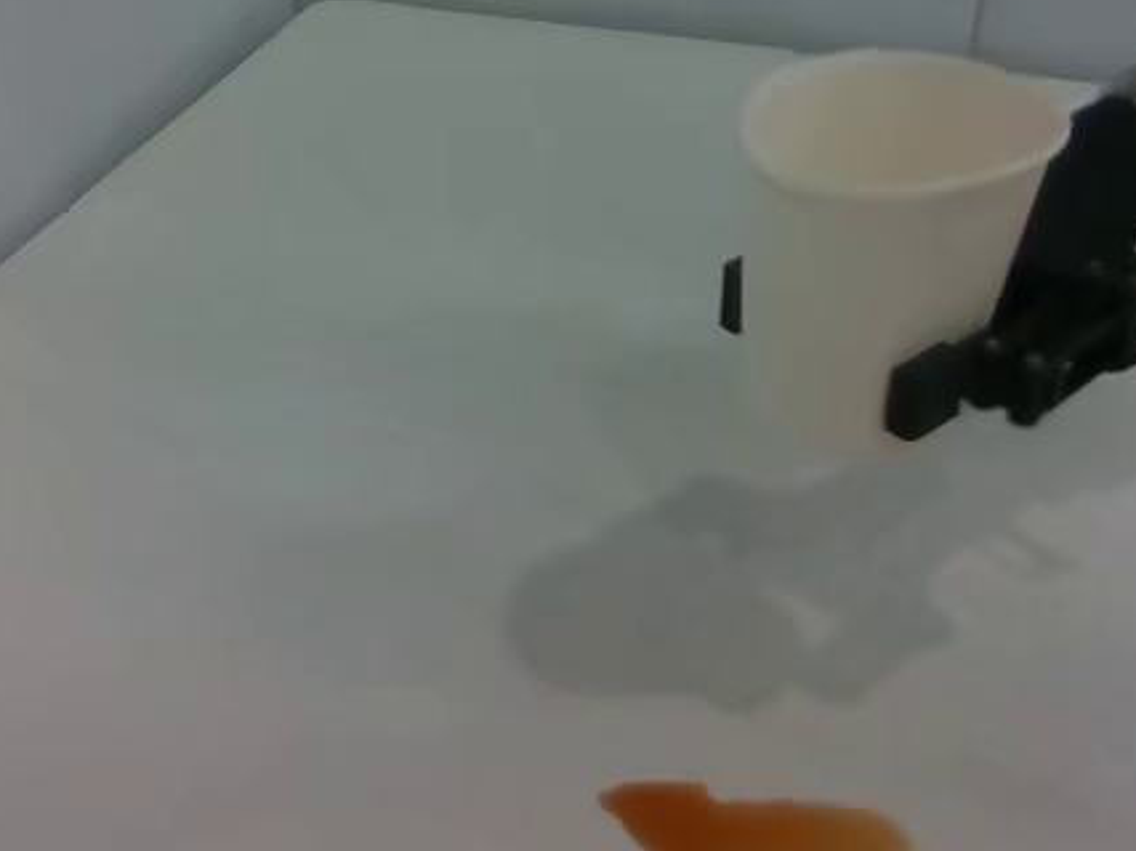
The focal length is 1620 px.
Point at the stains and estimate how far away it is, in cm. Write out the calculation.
Location: (762, 841)
Edge pixels: (631, 837), (905, 837)
Size in the image = 905 − 631 = 274 px
Physical size ≈ 6.9 cm
Depth = focal length × physical size ÷ size in the image = 1620 × 6.9 ÷ 274 = 40.8 cm
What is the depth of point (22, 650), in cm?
46.2
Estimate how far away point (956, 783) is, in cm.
42.8
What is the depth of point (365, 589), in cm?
49.0
